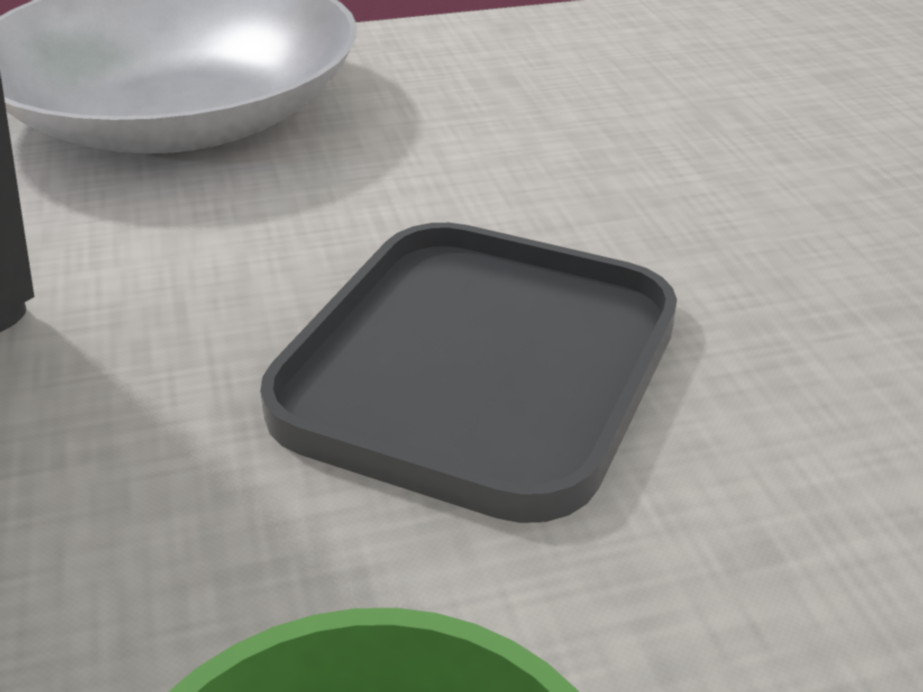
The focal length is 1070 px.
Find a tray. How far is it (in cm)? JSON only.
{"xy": [475, 369], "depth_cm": 34.8}
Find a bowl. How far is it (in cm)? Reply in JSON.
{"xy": [168, 68], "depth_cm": 53.7}
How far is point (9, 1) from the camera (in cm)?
309.5
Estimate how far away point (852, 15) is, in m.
0.607
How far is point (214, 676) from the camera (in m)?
0.143
